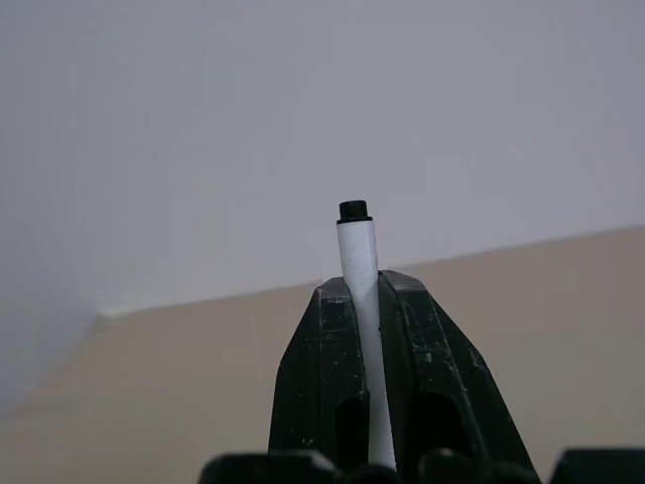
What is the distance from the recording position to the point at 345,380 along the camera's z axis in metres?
0.06

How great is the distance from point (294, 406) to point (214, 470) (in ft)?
0.05

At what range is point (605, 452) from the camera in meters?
0.05

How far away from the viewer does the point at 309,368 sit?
0.210 ft

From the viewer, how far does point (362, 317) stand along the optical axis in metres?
0.09

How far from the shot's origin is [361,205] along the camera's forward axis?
97 mm

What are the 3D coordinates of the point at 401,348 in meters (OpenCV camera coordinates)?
(0.013, 0.018, 0.067)

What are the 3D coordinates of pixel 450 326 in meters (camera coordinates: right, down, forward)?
(0.023, 0.014, 0.070)

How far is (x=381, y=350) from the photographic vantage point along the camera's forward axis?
90mm

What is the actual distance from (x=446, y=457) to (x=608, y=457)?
19 mm

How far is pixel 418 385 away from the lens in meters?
0.06

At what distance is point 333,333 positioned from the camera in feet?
0.23

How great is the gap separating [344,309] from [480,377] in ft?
0.09

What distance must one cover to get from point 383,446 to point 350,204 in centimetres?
5.6

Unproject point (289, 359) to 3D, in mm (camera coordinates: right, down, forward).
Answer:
(-6, 19, 67)

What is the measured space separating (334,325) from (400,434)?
21mm

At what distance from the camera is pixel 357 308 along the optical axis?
9.0cm
